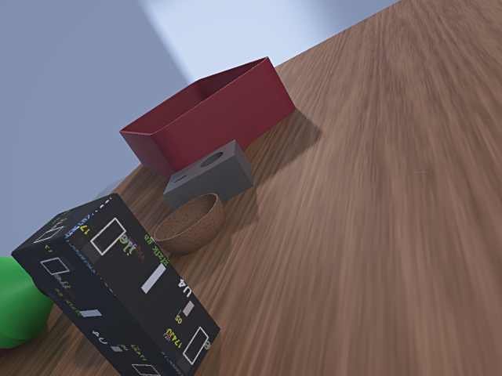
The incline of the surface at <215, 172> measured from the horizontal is 90 deg.
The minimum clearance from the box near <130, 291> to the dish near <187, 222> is 65 mm.
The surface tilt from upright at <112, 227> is 0 deg.
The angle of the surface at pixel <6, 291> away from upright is 25 deg.
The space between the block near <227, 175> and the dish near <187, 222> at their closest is 11 mm.
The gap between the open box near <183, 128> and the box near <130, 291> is 215 mm.
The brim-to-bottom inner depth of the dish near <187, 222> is 13 mm.
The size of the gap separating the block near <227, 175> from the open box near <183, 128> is 46 mm.
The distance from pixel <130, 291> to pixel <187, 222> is 158 mm.
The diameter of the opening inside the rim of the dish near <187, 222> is 49 mm.
